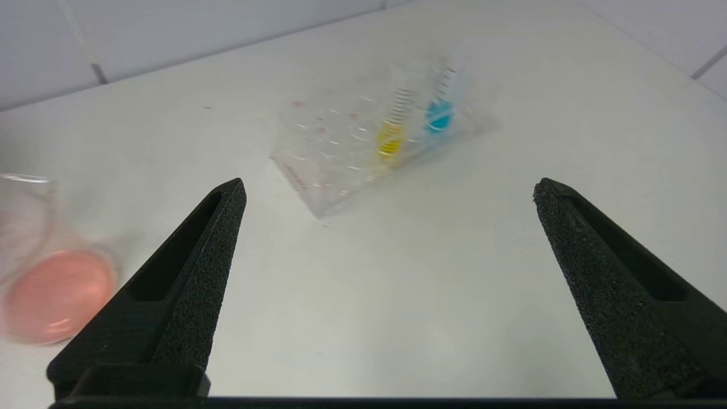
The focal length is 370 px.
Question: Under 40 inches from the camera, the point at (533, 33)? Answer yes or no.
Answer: Yes.

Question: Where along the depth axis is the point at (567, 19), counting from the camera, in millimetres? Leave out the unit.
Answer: 669

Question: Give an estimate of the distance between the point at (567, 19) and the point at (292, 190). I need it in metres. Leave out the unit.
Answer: 0.631

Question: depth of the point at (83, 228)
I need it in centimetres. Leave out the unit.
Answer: 31.0

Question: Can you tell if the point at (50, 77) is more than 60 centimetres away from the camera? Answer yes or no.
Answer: No.

